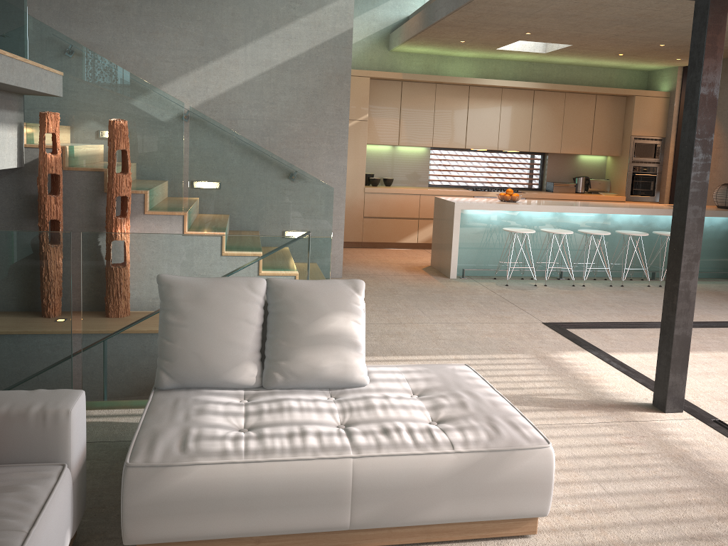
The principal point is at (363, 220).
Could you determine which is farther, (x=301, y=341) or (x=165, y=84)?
(x=165, y=84)

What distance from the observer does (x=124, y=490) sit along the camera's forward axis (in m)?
2.11

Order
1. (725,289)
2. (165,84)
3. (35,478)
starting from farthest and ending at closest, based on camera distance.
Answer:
(725,289) → (165,84) → (35,478)

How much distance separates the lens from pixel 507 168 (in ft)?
33.9

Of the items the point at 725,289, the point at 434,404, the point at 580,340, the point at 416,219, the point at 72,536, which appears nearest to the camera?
the point at 72,536

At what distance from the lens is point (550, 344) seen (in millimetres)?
5007

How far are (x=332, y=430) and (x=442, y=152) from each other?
8.01 m

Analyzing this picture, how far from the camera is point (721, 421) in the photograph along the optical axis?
367cm

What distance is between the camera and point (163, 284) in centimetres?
280

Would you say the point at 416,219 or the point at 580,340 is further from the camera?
the point at 416,219

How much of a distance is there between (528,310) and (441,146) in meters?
4.00

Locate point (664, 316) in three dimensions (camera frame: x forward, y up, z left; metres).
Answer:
(3.78, -0.58, -1.81)

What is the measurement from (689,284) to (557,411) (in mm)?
1073

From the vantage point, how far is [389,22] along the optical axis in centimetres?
953

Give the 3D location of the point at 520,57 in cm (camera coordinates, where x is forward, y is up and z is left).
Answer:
(961, 248, -240)

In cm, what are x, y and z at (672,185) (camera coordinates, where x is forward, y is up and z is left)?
(990, 54, -487)

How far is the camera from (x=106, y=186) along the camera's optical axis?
522 cm

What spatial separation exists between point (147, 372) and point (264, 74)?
4.04m

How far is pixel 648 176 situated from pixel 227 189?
7263 mm

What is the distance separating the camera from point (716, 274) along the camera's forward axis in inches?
324

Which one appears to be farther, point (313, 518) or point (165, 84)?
point (165, 84)

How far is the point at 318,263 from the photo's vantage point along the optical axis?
355cm

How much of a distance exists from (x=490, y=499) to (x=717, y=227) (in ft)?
23.5
